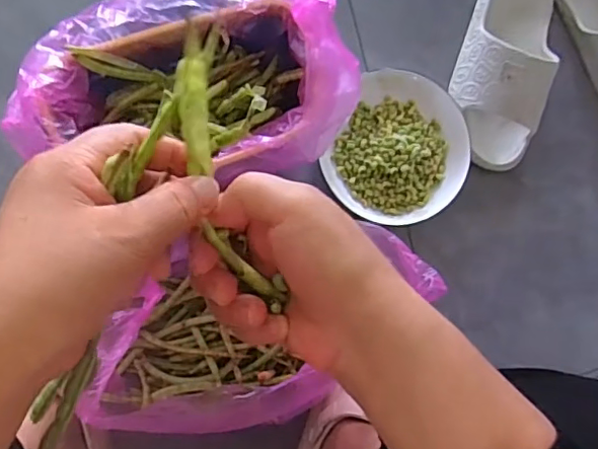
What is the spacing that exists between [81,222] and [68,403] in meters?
0.083

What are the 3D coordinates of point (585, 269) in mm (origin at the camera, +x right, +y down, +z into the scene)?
(381, 61, 770)

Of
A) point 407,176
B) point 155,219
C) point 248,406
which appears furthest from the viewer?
point 407,176

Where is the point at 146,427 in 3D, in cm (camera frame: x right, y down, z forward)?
(-13.5, 18.0, 50.5)

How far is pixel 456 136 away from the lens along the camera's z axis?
28.15 inches

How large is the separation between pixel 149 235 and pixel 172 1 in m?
0.380

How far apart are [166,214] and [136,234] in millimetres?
16

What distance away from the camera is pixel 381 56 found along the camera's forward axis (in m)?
0.756

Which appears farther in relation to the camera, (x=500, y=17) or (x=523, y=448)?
(x=500, y=17)

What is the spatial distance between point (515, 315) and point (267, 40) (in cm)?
45.3

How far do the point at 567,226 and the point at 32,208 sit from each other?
2.332 ft

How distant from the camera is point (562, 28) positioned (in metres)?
0.759

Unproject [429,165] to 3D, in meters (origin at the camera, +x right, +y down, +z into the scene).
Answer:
(0.159, -0.070, 0.711)

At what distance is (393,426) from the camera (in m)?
0.244

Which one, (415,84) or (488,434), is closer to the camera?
(488,434)

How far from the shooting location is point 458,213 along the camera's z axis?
2.406 ft

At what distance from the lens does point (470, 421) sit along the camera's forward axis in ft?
0.772

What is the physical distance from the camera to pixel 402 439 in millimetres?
242

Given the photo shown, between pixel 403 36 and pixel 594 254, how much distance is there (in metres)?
0.385

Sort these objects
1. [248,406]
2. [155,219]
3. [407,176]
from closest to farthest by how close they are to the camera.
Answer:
[155,219]
[248,406]
[407,176]

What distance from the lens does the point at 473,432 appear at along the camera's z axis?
0.234 meters

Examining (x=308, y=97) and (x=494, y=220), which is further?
(x=494, y=220)

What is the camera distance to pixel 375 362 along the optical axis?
0.244 meters
